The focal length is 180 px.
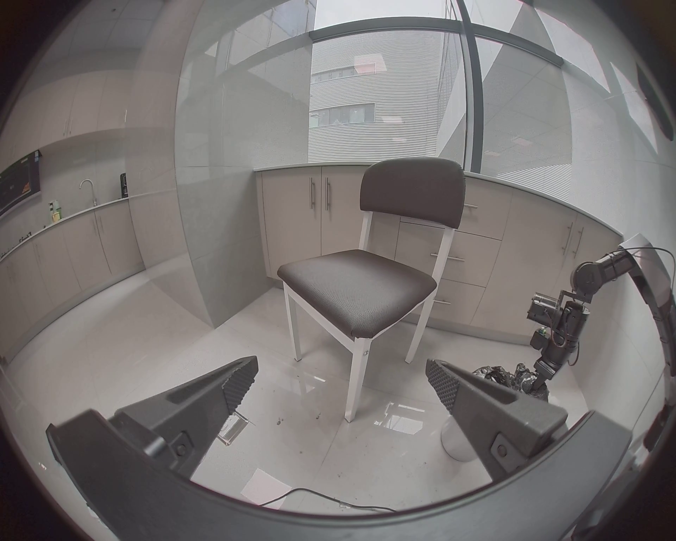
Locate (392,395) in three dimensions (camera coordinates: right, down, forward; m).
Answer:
(0.206, 0.478, 0.593)

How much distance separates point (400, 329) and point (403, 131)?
130.8 centimetres

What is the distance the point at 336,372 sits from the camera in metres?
0.691

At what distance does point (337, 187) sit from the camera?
777mm

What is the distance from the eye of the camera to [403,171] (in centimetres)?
53.8

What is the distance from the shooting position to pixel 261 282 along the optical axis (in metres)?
1.141

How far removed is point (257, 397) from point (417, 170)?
0.965 m

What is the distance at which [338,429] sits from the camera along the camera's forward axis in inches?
18.93

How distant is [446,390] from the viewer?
0.239 ft

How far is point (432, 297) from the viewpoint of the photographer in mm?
576

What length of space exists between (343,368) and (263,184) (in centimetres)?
101.0

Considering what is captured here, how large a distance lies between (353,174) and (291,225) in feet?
1.384

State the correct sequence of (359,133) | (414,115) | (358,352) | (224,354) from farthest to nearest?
1. (359,133)
2. (414,115)
3. (224,354)
4. (358,352)

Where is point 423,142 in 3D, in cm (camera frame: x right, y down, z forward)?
(58.7, -88.3, 103.1)

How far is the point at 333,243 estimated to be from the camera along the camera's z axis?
0.910 meters

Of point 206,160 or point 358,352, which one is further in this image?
point 206,160

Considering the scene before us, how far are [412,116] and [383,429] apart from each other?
1709 mm

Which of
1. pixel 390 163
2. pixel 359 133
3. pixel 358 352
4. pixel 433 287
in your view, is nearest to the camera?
pixel 358 352

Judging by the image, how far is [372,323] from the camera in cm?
34.0

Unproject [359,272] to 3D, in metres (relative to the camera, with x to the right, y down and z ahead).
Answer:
(0.061, 0.007, 0.528)

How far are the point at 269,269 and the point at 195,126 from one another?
2.908 ft

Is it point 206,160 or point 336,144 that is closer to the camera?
point 206,160

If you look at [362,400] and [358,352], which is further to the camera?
[362,400]
